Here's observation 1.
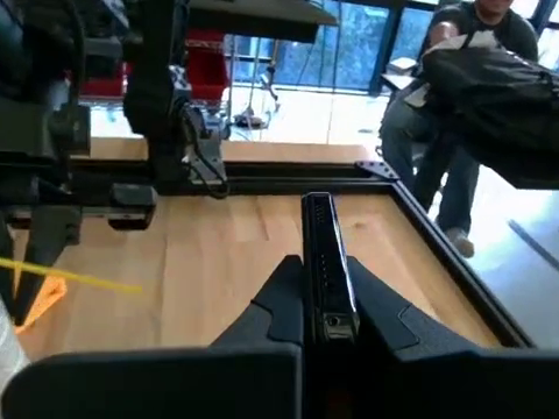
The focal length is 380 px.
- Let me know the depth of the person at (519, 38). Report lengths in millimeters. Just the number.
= 1263
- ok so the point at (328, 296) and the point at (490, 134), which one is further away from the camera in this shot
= point at (490, 134)
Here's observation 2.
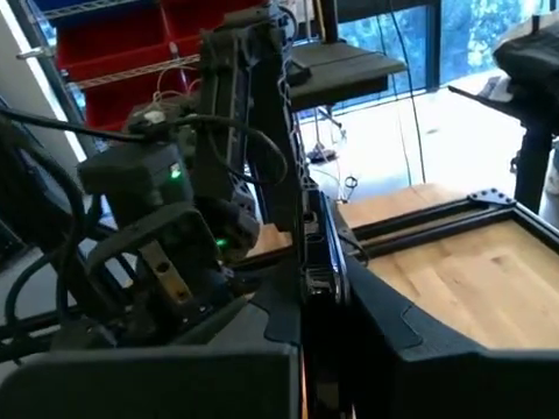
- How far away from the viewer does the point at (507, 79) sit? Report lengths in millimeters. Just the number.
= 1279
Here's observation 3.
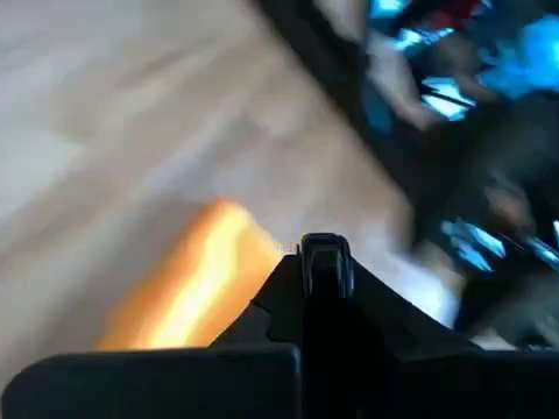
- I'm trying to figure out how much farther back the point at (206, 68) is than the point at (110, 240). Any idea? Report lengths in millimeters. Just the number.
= 72
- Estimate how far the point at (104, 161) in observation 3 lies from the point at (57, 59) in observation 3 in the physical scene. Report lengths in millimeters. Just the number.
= 67
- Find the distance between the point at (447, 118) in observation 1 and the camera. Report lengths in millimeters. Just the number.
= 1109
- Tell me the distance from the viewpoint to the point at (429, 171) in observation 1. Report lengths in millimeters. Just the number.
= 1219
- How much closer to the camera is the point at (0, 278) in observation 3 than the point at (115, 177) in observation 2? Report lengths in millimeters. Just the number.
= 48
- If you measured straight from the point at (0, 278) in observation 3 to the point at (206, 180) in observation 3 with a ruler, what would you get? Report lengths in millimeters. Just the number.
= 131
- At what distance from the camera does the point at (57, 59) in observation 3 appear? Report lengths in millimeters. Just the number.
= 230
